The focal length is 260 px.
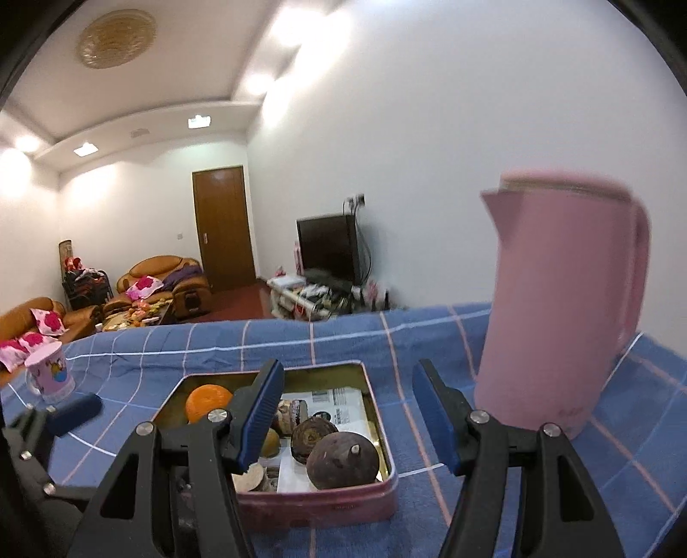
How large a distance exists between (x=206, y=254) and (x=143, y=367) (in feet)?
13.721

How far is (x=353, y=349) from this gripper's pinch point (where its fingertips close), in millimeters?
169

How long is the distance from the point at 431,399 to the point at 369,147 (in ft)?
5.362

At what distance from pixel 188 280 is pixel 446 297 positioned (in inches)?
120.71

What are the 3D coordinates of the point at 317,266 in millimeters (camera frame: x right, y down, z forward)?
(-213, -221, 1983)

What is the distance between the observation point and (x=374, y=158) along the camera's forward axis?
55.58 inches

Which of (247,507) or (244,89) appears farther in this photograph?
(244,89)

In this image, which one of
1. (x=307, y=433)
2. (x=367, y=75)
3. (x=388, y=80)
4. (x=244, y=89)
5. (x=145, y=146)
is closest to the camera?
(x=307, y=433)

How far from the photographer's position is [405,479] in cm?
16.1

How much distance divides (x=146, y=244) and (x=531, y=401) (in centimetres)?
461.1

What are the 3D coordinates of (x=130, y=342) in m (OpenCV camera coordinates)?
(-0.350, 0.076, 0.317)

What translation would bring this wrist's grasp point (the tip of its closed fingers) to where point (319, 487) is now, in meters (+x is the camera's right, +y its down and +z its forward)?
(-0.019, 0.092, 0.012)

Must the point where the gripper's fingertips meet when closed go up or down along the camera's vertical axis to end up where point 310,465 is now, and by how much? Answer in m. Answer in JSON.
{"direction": "down", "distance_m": 0.078}

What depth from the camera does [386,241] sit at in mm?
1499

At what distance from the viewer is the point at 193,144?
3.350 metres

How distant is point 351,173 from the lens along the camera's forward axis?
5.336ft

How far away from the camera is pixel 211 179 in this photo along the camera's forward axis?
3685 mm

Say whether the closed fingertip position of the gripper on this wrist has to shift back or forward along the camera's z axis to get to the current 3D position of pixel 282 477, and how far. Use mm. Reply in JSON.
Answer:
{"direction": "forward", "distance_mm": 41}

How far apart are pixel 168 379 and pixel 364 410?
10.28 inches

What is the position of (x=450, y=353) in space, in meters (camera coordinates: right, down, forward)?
(0.120, 0.067, 0.284)

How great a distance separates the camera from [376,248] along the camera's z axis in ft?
5.215

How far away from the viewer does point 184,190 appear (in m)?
3.464

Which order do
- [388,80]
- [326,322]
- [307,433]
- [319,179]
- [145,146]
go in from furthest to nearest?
[145,146]
[319,179]
[388,80]
[326,322]
[307,433]

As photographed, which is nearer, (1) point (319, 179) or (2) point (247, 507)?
(2) point (247, 507)

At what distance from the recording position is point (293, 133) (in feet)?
7.360

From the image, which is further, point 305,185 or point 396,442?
point 305,185

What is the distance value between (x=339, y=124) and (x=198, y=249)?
3265mm
